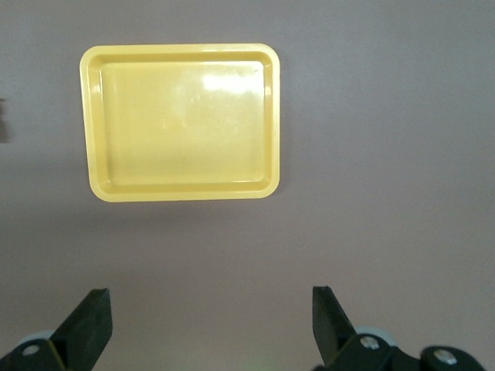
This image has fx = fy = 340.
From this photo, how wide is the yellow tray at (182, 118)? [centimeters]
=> 33.0
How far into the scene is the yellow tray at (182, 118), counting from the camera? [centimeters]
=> 60.8
